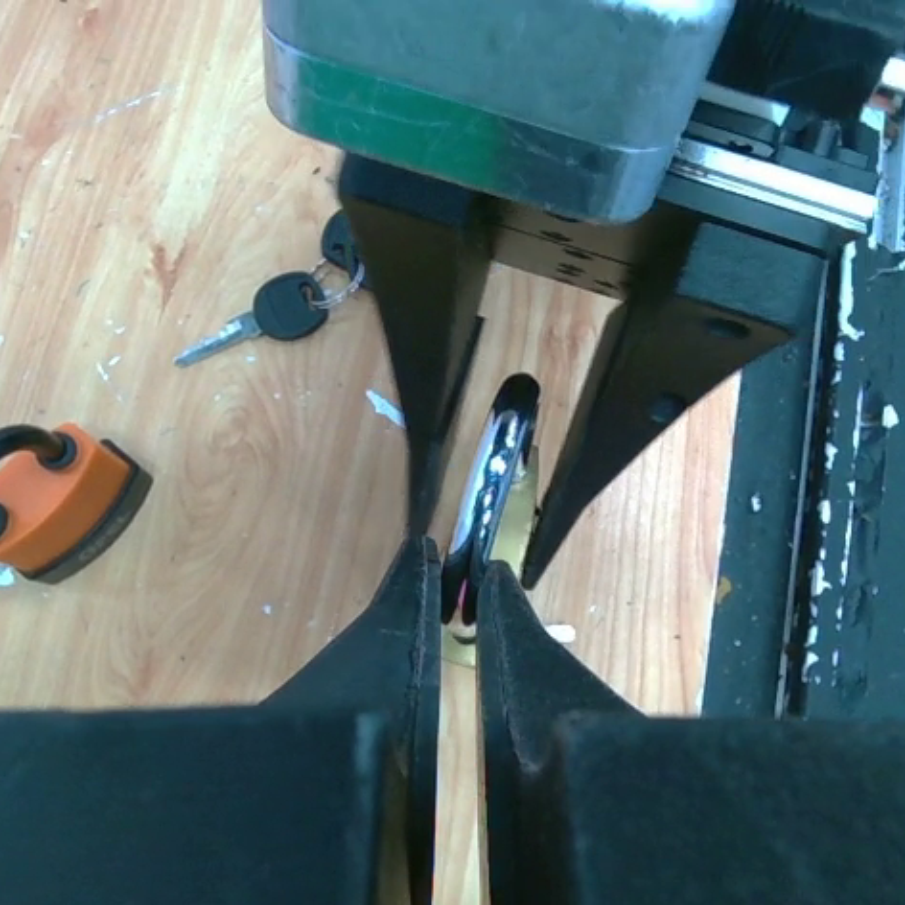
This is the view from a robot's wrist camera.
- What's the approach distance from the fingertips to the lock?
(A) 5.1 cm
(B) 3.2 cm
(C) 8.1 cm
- A
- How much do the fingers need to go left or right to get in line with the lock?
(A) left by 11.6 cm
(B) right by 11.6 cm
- A
